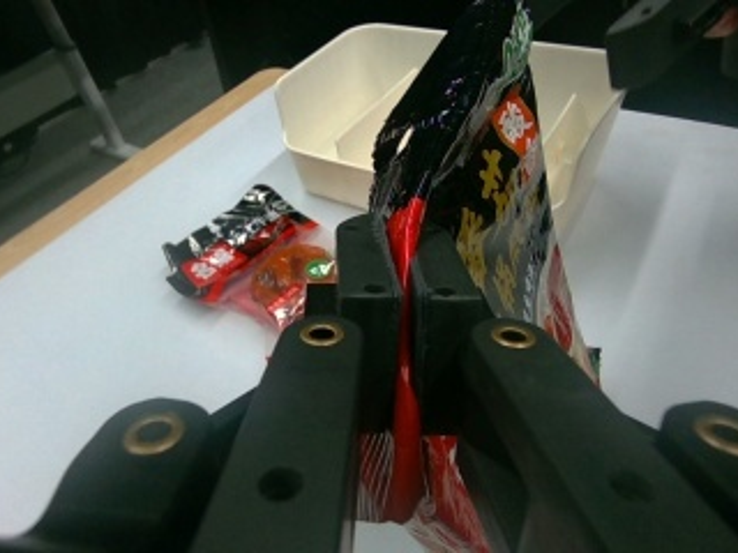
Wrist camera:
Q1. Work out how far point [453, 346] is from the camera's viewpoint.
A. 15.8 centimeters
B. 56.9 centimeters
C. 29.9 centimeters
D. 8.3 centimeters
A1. D. 8.3 centimeters

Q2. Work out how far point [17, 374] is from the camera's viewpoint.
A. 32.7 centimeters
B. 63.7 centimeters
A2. A. 32.7 centimeters

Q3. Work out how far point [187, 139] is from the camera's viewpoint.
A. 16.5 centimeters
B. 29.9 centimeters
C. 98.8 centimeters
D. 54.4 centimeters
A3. D. 54.4 centimeters

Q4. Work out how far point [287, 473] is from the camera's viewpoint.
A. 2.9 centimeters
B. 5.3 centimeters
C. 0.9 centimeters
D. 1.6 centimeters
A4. B. 5.3 centimeters

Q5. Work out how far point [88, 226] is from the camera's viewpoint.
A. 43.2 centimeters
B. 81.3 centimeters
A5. A. 43.2 centimeters

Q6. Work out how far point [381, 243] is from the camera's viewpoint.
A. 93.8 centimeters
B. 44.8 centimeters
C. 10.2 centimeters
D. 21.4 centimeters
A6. C. 10.2 centimeters

